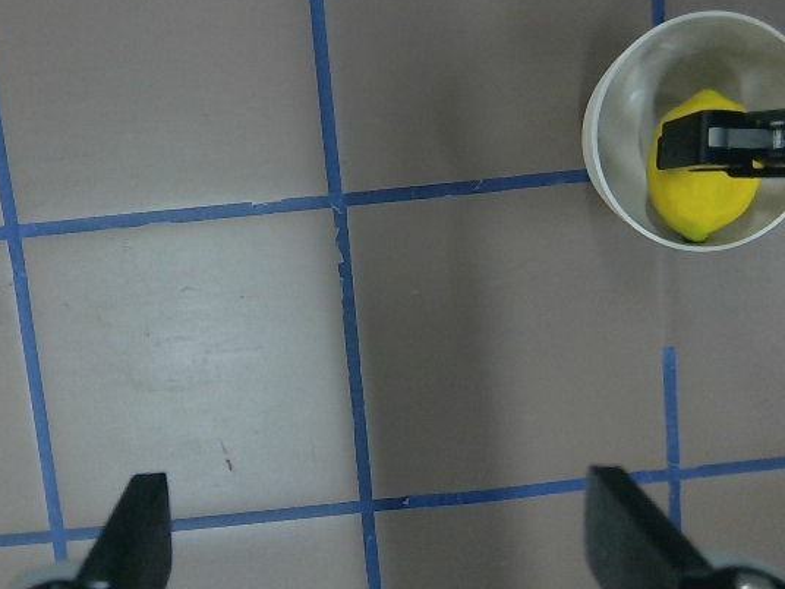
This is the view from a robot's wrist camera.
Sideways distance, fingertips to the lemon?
23.0 centimetres right
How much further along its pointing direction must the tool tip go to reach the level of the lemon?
28.8 centimetres
